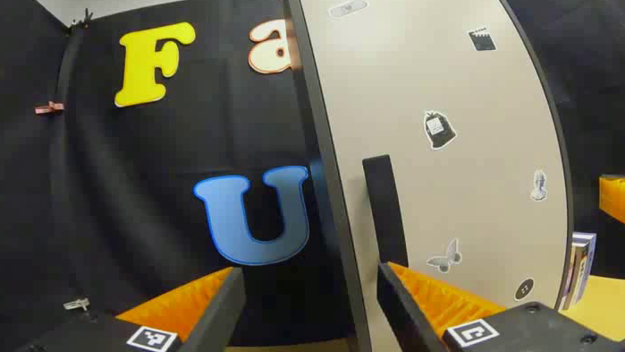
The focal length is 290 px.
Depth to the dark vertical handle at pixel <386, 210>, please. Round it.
32 cm

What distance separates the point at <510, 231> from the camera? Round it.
35 cm

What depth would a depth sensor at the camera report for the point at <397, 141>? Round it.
34 cm

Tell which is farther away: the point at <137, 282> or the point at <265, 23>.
the point at <265, 23>

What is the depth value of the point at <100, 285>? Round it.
68 cm

